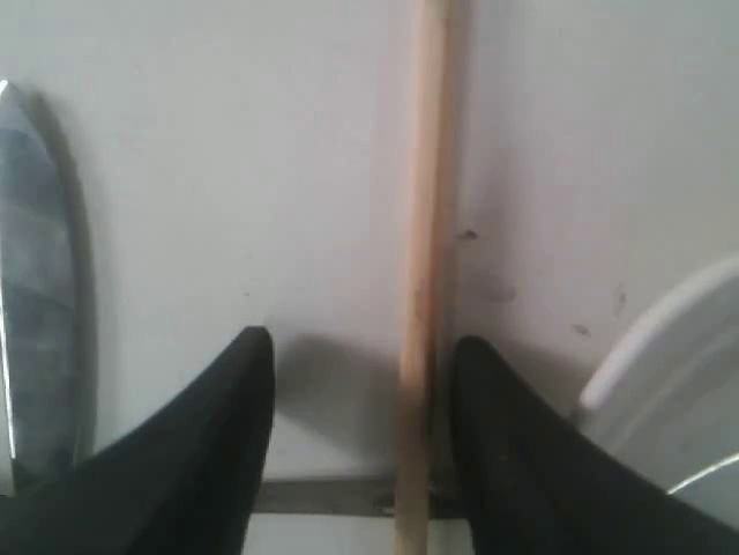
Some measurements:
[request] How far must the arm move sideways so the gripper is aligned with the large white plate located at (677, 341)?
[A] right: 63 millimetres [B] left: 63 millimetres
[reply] A
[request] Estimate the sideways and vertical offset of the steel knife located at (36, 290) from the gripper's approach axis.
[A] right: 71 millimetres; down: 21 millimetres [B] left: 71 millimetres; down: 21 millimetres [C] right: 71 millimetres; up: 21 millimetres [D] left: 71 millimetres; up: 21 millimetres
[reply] D
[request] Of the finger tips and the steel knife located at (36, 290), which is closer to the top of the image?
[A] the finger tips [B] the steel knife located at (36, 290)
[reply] B
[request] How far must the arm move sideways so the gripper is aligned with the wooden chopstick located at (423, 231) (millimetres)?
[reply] right: 12 millimetres
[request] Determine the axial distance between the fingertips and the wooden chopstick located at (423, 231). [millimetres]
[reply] 11 millimetres
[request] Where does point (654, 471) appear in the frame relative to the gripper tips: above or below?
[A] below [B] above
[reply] A
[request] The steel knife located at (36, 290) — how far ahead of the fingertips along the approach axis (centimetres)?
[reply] 1.2 centimetres
